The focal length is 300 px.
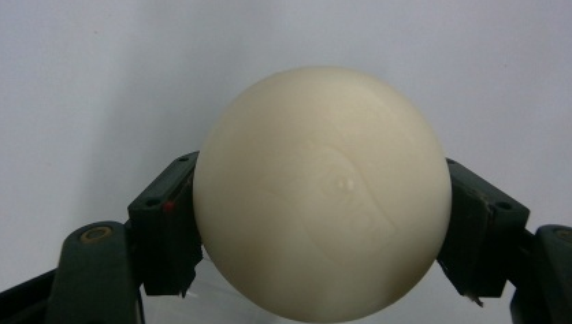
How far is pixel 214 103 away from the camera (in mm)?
157

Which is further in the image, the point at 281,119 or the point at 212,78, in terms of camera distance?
the point at 212,78

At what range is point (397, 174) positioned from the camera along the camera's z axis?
0.222 ft

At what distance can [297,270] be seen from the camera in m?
0.069

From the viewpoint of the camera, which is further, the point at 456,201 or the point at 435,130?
the point at 435,130

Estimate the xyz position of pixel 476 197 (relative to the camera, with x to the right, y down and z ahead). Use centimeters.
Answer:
(4.7, 0.9, 7.3)

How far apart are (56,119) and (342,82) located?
0.546ft

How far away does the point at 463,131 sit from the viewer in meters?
0.153

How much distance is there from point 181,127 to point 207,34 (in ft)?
0.167

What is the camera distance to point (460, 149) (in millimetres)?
154

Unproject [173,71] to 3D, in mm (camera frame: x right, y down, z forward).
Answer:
(-60, -48, 156)

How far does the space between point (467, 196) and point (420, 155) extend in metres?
0.018

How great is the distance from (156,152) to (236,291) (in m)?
0.090

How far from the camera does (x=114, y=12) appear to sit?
0.155m

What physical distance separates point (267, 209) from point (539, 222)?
165mm

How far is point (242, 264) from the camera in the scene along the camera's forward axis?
2.84 inches

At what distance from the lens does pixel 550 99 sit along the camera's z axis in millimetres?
150

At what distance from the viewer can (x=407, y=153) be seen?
0.226 feet

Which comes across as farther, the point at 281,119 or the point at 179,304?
the point at 179,304

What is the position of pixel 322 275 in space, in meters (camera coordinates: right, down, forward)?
(0.008, 0.026, 0.069)
